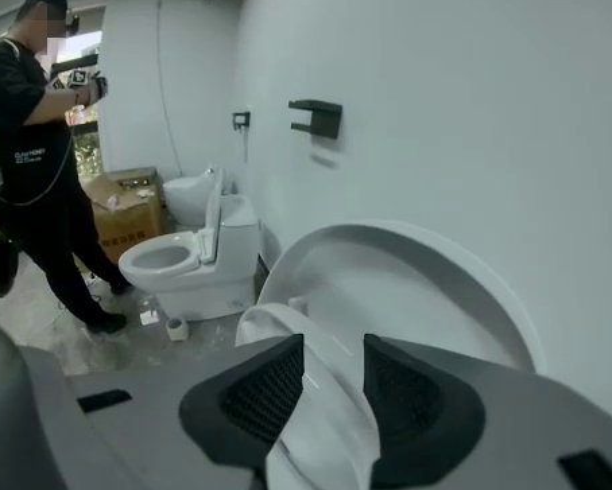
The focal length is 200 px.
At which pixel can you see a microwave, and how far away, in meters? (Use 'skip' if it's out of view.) skip
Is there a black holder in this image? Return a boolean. True
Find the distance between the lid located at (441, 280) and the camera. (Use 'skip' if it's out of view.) Looking through the camera, the lid located at (441, 280) is about 0.122 meters away.
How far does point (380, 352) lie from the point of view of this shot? From where the picture was taken, point (380, 352) is about 0.086 meters away.
